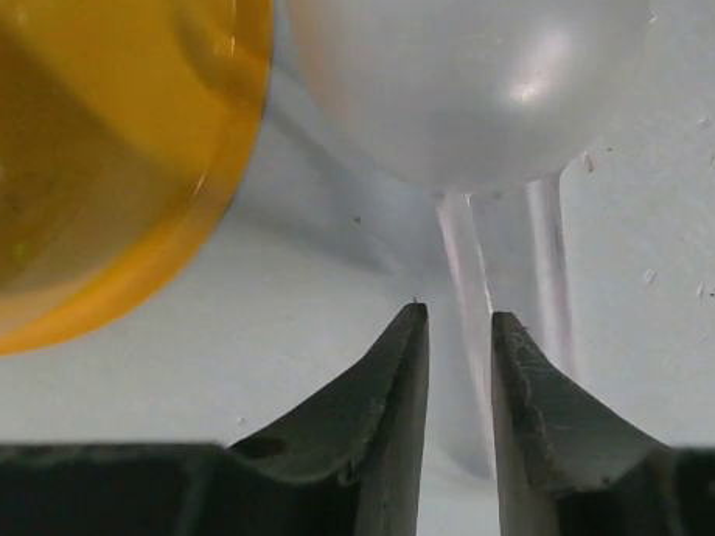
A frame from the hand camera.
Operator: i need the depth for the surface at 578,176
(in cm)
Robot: 14.0 cm
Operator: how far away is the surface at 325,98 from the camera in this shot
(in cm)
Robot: 14.1 cm
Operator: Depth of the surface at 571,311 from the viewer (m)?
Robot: 0.159 m
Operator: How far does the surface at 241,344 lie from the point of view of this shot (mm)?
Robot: 180 mm
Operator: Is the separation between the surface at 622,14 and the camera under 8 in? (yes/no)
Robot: yes
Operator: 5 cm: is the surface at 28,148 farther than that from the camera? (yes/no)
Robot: yes
